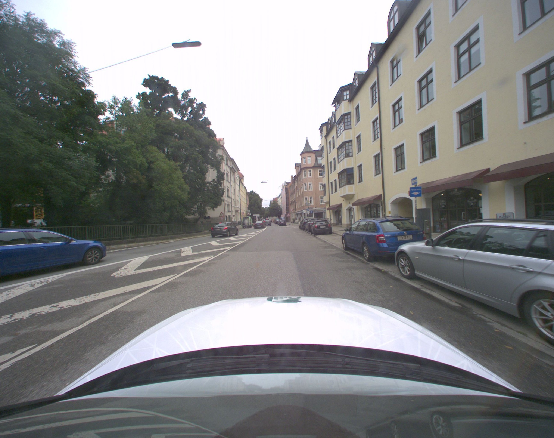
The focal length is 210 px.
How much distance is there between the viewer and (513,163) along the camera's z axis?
8.15 m

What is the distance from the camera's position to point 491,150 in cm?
913

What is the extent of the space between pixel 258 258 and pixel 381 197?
14.1 m

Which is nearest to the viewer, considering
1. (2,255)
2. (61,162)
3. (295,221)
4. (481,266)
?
(481,266)

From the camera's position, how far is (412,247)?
4793 millimetres

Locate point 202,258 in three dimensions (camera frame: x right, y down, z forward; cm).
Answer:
(-329, 168, 868)

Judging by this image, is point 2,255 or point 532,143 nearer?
point 2,255

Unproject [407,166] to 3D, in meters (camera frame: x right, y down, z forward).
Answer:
(8.98, -3.58, 14.72)

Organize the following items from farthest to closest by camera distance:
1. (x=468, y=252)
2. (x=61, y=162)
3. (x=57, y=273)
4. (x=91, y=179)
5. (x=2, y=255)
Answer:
(x=91, y=179), (x=61, y=162), (x=57, y=273), (x=2, y=255), (x=468, y=252)

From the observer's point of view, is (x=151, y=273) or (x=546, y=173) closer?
(x=151, y=273)

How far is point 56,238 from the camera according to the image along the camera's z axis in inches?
269

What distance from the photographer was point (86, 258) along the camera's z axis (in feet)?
24.6

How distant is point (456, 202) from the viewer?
45.5ft

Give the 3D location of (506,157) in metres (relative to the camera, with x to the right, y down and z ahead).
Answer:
(9.28, -2.46, 8.53)

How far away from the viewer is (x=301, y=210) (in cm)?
5786

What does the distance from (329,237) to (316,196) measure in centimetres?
3604

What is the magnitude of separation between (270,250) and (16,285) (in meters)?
8.08

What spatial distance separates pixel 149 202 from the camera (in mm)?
22530

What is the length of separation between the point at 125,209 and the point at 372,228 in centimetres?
2340

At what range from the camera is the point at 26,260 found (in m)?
5.96

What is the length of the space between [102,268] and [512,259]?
1032cm

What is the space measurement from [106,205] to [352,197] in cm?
2538

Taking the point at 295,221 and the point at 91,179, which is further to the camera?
the point at 295,221
